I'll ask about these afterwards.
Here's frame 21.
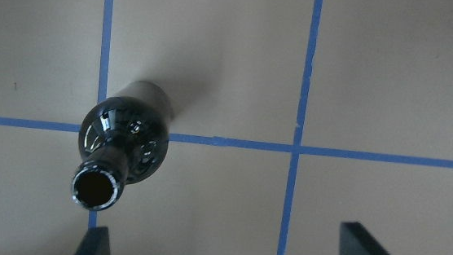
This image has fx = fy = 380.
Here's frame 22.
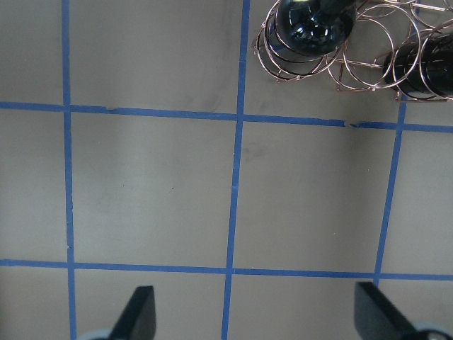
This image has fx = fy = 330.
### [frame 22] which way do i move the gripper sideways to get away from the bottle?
left

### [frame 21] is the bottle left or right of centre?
left

